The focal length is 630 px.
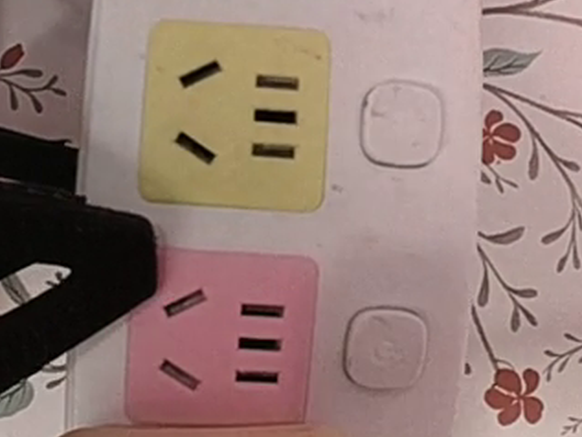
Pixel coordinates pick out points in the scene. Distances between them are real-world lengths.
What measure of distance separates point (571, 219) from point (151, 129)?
0.397 ft

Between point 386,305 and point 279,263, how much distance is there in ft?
0.07

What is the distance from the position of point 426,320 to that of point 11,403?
15.8cm

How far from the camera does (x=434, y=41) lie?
0.382 feet

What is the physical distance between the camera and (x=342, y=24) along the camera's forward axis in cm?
11.4

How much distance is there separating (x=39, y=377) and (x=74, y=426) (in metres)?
0.10

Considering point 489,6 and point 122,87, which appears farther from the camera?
point 489,6

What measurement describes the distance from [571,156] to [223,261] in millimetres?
110

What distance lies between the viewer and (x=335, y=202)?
0.377 ft

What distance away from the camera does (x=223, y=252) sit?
113 mm

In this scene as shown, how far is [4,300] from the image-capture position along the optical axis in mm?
200

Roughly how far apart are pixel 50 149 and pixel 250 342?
0.204ft

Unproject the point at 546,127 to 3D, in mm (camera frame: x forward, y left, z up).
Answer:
(169, -73, 25)

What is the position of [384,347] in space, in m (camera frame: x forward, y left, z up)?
(0.116, -0.018, -0.024)

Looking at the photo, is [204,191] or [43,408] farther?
[43,408]

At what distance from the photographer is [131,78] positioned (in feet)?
0.36

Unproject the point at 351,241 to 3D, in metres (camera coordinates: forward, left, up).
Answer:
(0.115, -0.011, -0.004)

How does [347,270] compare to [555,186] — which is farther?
[555,186]

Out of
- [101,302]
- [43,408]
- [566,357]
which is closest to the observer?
[101,302]

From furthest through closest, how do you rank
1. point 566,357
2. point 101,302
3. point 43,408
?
1. point 43,408
2. point 566,357
3. point 101,302

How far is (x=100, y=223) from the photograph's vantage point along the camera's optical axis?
0.10m

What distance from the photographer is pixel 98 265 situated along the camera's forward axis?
99mm

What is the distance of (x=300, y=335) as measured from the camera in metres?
0.12
